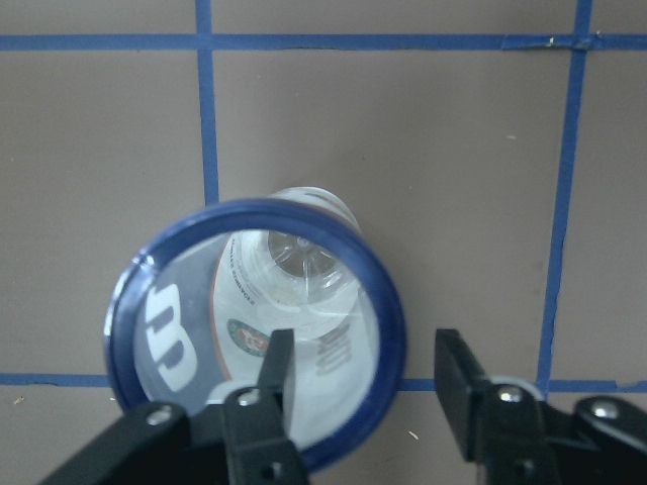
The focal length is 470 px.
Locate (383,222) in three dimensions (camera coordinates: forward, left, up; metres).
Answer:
(0.323, -0.035, 0.012)

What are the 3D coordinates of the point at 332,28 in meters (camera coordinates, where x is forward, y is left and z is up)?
(0.300, 0.000, 0.135)

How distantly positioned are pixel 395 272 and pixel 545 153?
127mm

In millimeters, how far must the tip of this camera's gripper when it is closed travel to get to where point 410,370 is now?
197

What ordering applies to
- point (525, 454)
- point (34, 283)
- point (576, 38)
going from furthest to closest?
point (34, 283), point (576, 38), point (525, 454)

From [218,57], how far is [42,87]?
11.8 cm

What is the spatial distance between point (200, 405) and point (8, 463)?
0.306 metres

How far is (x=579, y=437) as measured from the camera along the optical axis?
10.0 centimetres

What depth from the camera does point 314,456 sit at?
0.440 ft

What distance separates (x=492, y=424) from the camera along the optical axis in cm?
9.5

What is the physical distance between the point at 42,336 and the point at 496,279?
327 millimetres

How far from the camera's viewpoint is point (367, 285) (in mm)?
160

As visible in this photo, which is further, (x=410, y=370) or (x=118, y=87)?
(x=410, y=370)

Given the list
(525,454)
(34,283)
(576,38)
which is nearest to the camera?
(525,454)

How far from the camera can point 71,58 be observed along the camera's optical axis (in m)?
0.306

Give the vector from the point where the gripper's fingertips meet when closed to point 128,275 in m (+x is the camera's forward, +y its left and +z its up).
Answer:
(0.001, 0.080, 0.027)

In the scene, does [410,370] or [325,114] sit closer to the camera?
[325,114]

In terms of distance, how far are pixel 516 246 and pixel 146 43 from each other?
0.279m

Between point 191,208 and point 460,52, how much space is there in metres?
0.205

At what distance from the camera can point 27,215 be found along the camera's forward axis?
12.79 inches

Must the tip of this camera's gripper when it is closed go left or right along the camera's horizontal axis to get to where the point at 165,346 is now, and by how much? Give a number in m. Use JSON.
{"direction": "left", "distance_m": 0.073}

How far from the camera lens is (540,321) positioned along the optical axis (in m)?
0.335

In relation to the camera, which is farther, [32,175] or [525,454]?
[32,175]

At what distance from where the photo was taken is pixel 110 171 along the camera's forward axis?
319 millimetres

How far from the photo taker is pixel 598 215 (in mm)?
321

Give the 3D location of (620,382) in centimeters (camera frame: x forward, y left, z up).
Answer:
(34.3, -21.0, -10.3)

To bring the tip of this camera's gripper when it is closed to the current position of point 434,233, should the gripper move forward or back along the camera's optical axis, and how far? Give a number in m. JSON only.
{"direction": "forward", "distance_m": 0.165}
